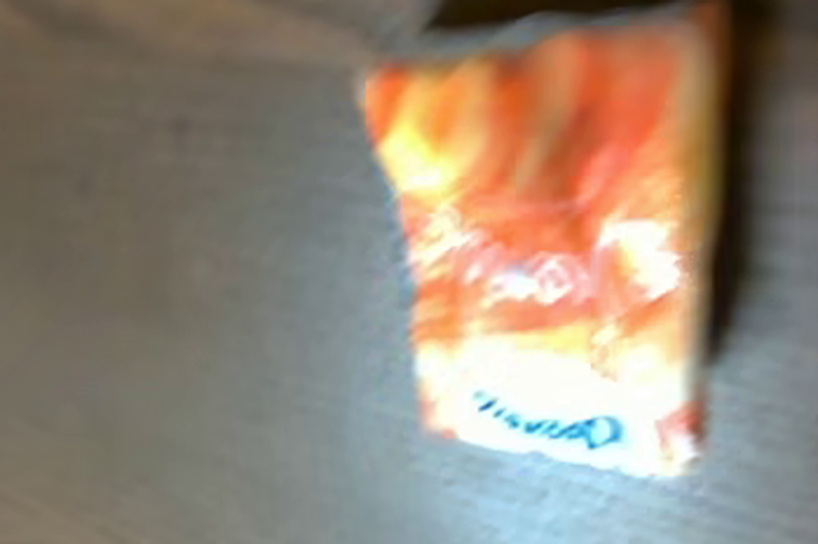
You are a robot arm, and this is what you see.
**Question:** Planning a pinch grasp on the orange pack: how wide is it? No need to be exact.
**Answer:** 5 cm

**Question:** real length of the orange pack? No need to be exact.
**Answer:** 7 cm

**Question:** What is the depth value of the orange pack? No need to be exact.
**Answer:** 11 cm

